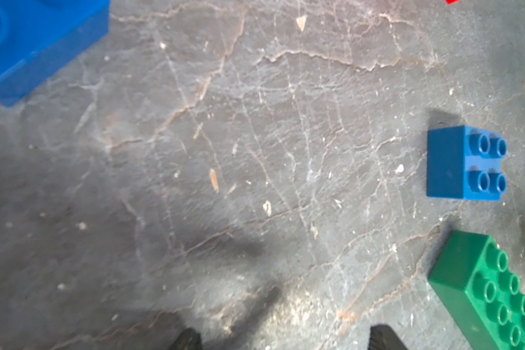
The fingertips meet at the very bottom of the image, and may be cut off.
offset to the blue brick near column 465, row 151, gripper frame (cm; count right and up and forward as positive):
[8, 3, 7]
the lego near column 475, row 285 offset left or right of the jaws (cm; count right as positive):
9
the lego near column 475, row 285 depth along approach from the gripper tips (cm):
5
